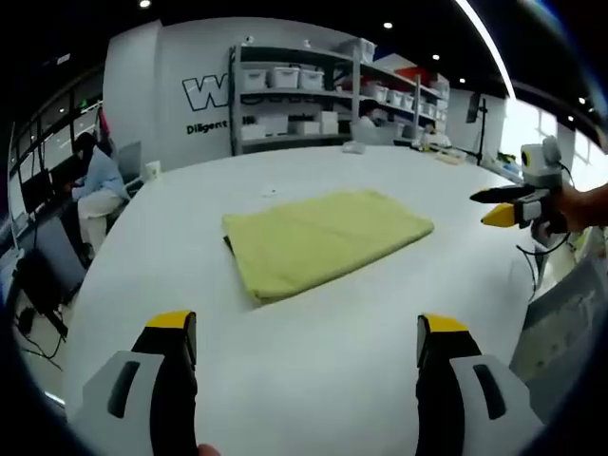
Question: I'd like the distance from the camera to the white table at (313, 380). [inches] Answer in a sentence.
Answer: It's roughly 5.6 inches from the lens.

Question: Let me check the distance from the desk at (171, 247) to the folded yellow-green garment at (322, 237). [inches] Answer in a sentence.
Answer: The distance is about 10.7 inches.

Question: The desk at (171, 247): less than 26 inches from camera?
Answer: yep

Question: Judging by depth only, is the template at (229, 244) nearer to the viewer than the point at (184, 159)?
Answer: yep

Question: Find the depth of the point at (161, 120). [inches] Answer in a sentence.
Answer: The point at (161, 120) sits about 67.1 inches away.

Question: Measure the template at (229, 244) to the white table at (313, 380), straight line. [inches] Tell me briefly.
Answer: About 9.4 inches apart.

